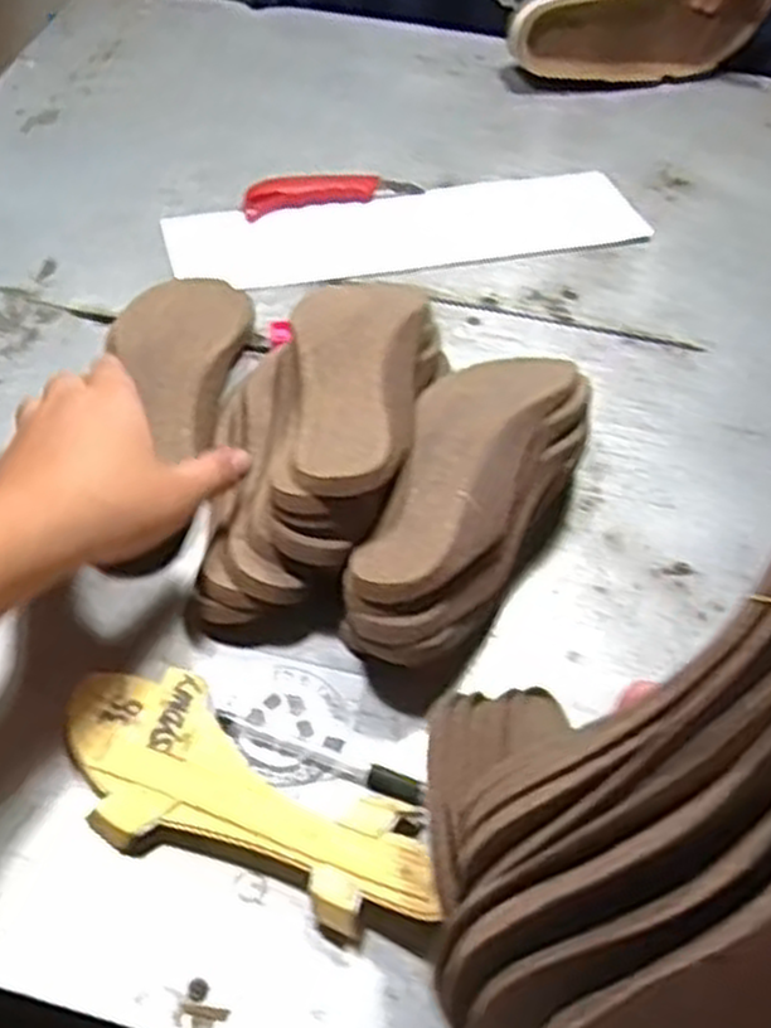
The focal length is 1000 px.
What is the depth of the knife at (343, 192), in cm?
86.4
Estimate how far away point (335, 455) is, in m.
0.57
